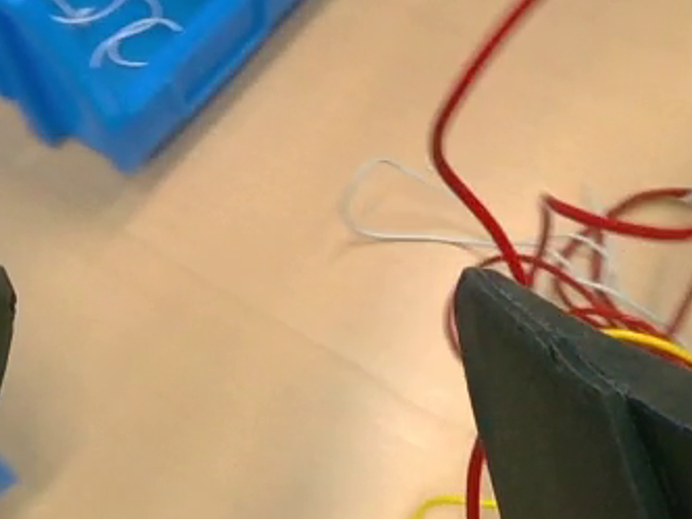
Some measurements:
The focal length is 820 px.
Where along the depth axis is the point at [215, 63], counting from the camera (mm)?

around 391 millimeters

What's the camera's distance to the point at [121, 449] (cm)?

around 33 centimeters

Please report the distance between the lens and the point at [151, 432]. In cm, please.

around 33 centimeters

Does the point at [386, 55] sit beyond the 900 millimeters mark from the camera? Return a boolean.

false

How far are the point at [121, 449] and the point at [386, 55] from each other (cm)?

around 24 centimeters

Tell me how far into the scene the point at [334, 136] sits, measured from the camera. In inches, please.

around 16 inches

